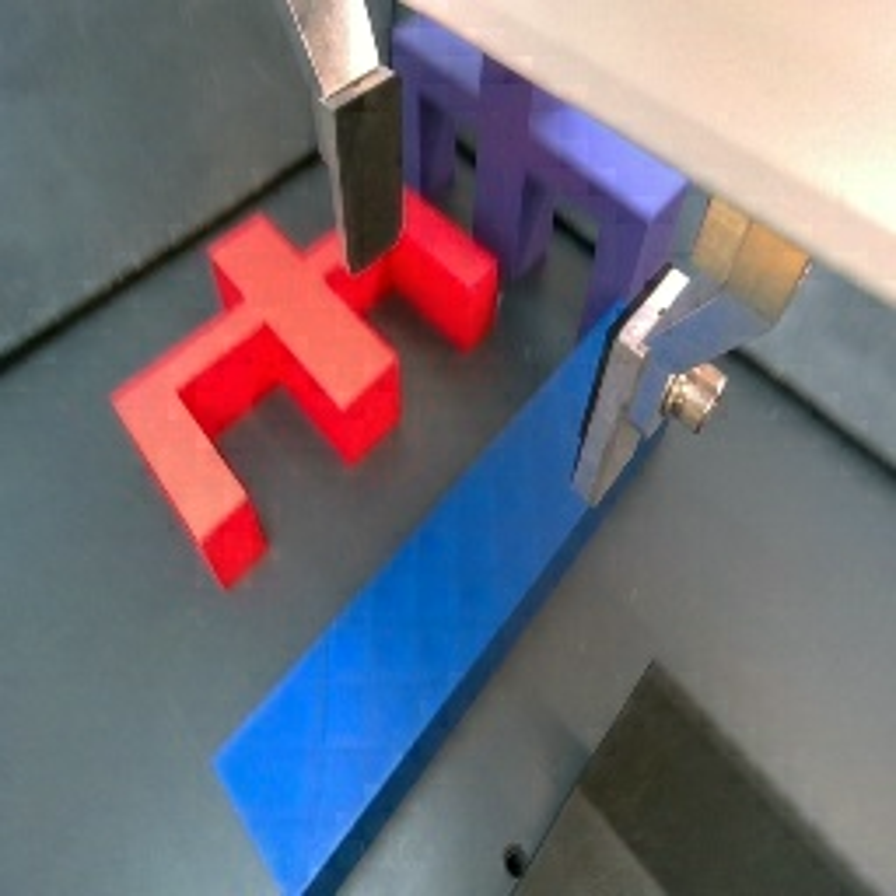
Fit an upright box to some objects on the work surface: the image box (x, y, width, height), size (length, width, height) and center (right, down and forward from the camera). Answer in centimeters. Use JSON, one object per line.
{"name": "red plastic block", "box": [112, 192, 385, 396], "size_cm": [15.4, 10.1, 3.0], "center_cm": [-6.6, -3.7, 24.9]}

